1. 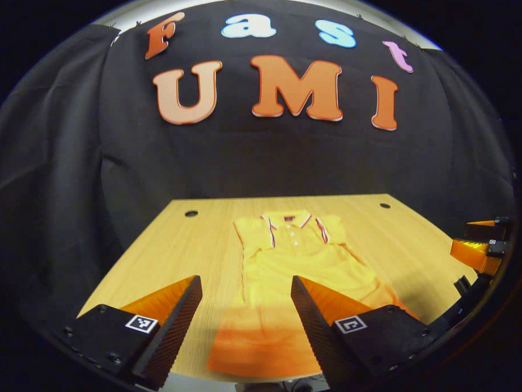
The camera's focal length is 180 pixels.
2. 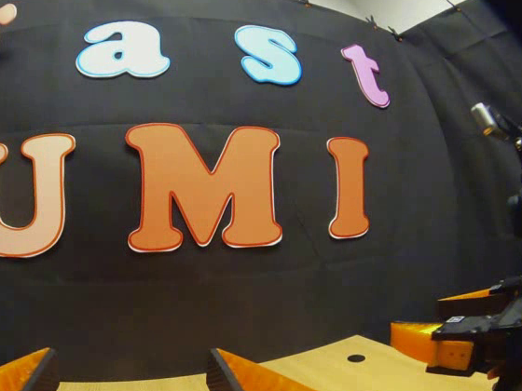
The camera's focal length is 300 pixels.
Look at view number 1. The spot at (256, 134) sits 695 mm from the camera.
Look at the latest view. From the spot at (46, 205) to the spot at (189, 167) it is 346 mm.
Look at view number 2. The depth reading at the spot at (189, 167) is 676 mm.
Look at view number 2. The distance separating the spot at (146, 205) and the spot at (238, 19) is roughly 751 mm.
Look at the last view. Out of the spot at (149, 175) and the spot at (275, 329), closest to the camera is the spot at (149, 175).
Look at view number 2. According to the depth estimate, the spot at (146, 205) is 617 mm from the camera.
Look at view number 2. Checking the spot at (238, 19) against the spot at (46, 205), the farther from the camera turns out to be the spot at (238, 19).
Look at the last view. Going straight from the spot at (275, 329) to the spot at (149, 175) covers 573 mm.
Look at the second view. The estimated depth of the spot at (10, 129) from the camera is 504 mm.
